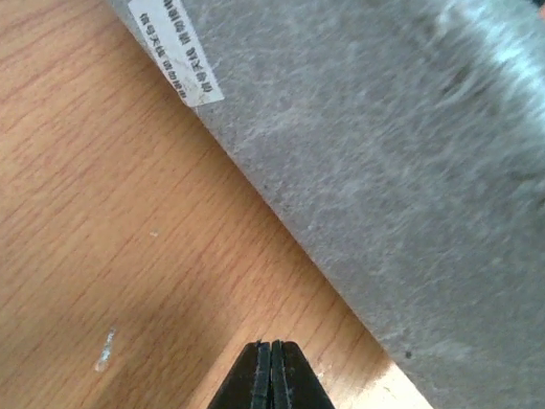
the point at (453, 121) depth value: 5.6 cm.
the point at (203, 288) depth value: 11.4 cm.
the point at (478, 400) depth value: 9.2 cm.
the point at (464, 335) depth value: 8.3 cm.
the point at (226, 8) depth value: 6.9 cm.
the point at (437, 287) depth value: 8.0 cm.
